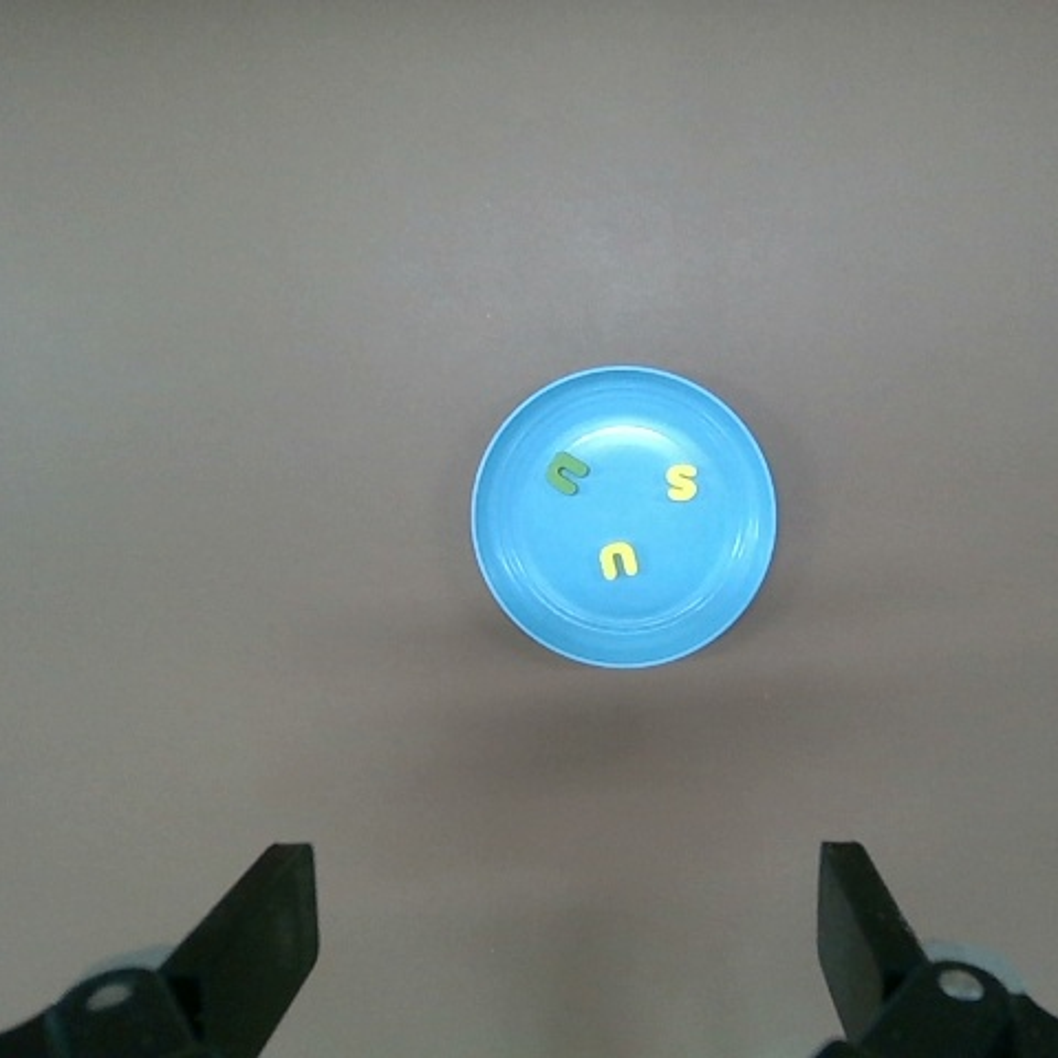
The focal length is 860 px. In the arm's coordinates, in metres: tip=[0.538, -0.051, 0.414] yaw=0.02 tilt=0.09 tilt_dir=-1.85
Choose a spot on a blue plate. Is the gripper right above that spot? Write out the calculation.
Blue plate: at (624, 486)
Where the gripper would land: (625, 523)
Offset right in the picture ≈ 0.000 m
Offset up in the picture ≈ 0.025 m
Picture right, in the arm's axes = (cos(yaw), sin(yaw)) = (cos(0.02), sin(0.02)) = (1.000, 0.020)
Picture up, in the arm's axes = (-sin(yaw), cos(yaw)) = (-0.020, 1.000)
Move = offset right × picture right + offset up × picture up = 0.000 × (1.000, 0.020) + 0.025 × (-0.020, 1.000) = (-0.001, 0.025) m
New position = tip + move = (0.538, -0.051) + (-0.001, 0.025) = (0.537, -0.026) m
Length of the move = √((-0.001)² + 0.025²) = 0.025 m
Lined up (within 0.02 m)? 0.025 ≥ 0.02, so no
